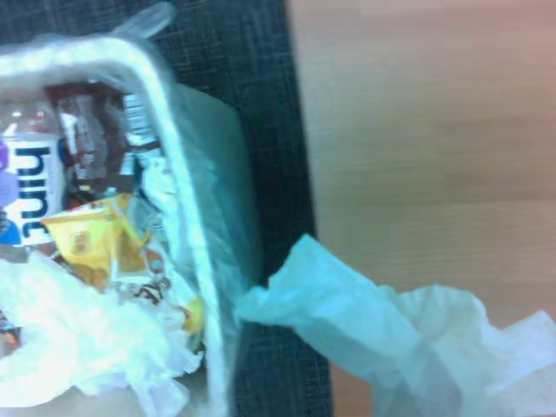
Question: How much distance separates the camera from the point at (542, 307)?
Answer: I'd estimate 28.2 centimetres.

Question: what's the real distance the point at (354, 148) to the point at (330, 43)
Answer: Around 5.7 centimetres, point to point.

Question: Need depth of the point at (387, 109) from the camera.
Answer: Estimated at 27.9 centimetres.

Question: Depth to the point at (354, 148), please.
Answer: The depth is 28.4 centimetres.

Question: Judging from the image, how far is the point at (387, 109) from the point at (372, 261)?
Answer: Looks like 8.3 centimetres.

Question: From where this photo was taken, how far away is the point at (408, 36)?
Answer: About 27.3 centimetres.

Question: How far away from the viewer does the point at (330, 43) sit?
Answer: That's 27.8 centimetres.

